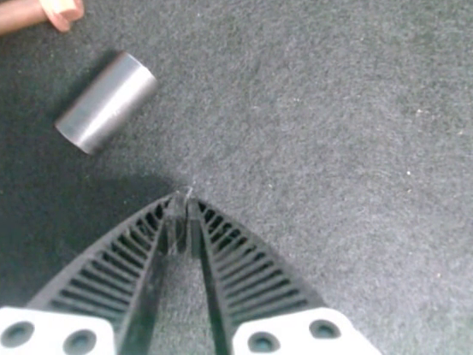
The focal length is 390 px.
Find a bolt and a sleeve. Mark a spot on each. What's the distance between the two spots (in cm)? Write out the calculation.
Bolt: pixel (3, 16), depth: about 13.6 cm
Sleeve: pixel (107, 102), depth: about 12.7 cm
Offset in the image plane: about 4.8 cm
Depth offset = 13.6 - 12.7 = 0.9 cm
Total distance = sqrt(offset in the image plane^2 + depth offset^2) = sqrt(4.8^2 + 0.9^2) = 4.9 cm
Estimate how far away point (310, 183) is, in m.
0.142
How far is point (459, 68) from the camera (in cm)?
14.7
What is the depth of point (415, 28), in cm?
14.8
